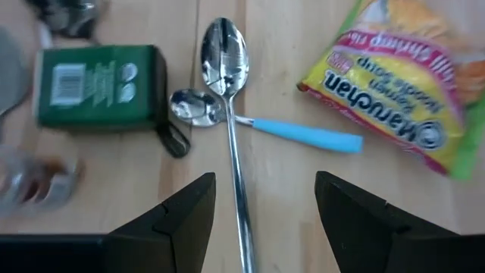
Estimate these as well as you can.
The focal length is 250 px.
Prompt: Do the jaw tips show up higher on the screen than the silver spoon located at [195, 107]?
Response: No.

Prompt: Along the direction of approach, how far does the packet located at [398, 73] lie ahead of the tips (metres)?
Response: About 0.087 m.

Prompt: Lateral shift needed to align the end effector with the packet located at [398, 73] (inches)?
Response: Just about 4.0 in to the right.

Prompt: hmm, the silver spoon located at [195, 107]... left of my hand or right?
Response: Left, that's it.

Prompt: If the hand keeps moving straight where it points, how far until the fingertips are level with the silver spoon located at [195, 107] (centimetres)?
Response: Close to 9.5 cm.

